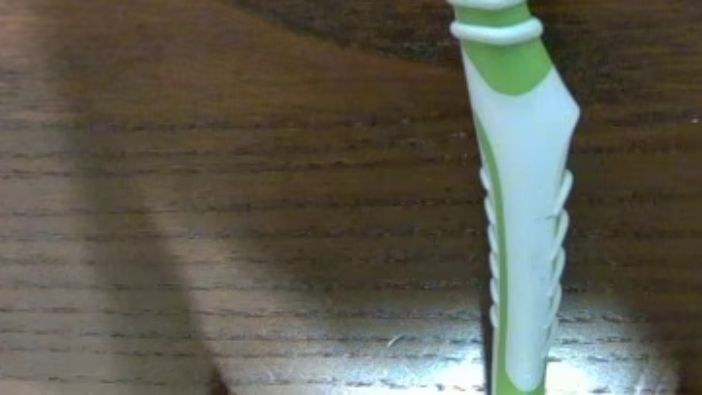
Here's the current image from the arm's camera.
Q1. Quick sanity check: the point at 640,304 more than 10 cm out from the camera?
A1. no

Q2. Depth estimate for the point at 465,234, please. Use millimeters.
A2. 82 mm

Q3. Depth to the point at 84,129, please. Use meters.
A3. 0.084 m

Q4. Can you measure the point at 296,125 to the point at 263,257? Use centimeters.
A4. 1.9 cm

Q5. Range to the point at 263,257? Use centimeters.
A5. 8.7 cm

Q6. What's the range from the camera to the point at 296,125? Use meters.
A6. 0.080 m

